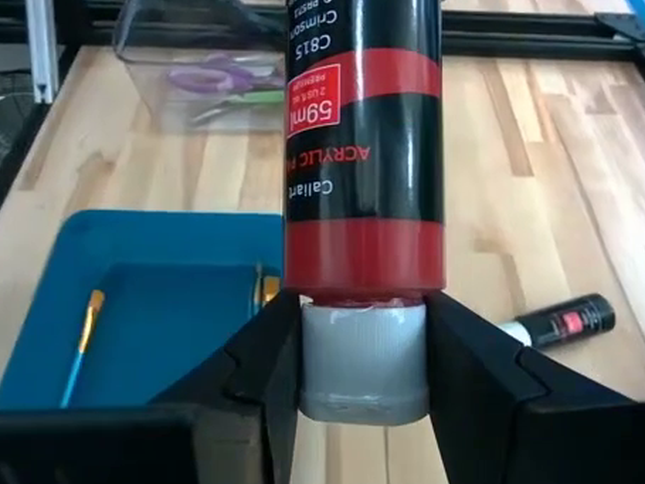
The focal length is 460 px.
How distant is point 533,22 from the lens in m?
0.611

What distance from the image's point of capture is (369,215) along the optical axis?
3.21 inches

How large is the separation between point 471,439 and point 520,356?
0.056 ft

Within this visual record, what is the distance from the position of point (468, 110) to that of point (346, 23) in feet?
1.641

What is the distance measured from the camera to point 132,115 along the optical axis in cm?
52.2

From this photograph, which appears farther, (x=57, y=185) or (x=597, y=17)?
(x=597, y=17)

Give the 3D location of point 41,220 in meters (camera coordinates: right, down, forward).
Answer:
(-0.270, -0.020, 0.441)

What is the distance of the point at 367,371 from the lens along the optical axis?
0.271 ft

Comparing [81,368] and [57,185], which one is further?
[57,185]

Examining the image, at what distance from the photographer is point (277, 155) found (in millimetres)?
495

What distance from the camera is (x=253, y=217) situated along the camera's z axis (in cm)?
36.8

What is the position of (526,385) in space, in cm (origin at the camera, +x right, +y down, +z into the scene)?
(2.8, 2.0, 6.3)

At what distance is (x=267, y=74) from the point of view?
0.539 m

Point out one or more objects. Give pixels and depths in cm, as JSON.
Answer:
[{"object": "black bottle", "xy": [563, 324], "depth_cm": 36.2}]

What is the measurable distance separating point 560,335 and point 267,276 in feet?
0.802

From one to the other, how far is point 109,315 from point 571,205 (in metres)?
0.452

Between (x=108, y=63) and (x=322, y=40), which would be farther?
(x=108, y=63)

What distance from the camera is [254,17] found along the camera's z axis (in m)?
0.562
